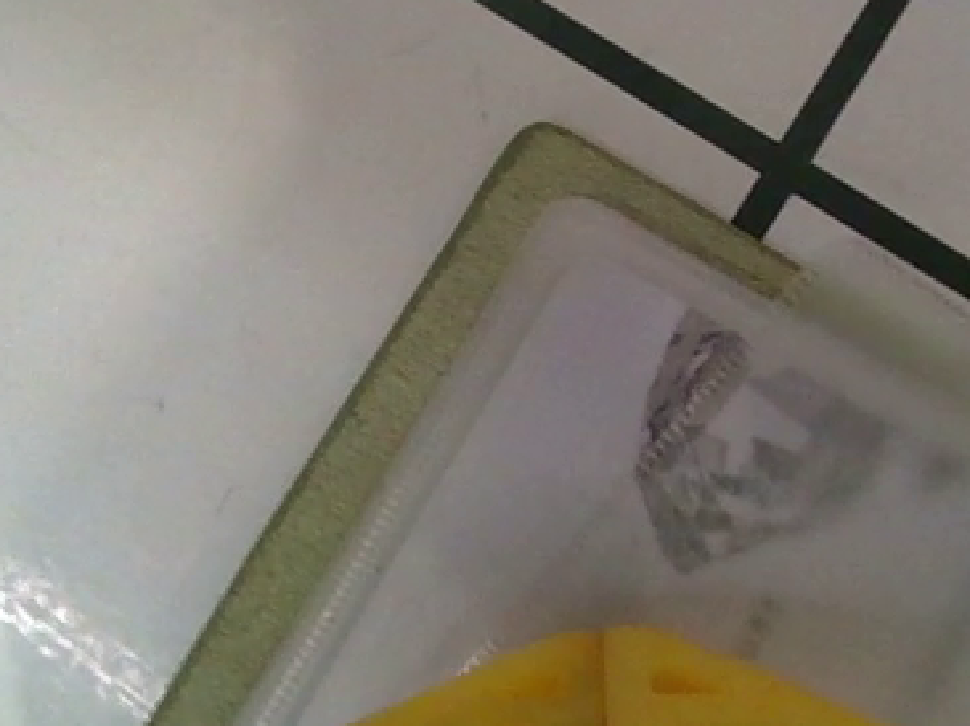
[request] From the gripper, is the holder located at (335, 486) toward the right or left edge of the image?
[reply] left
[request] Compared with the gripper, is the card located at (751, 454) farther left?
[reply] No.
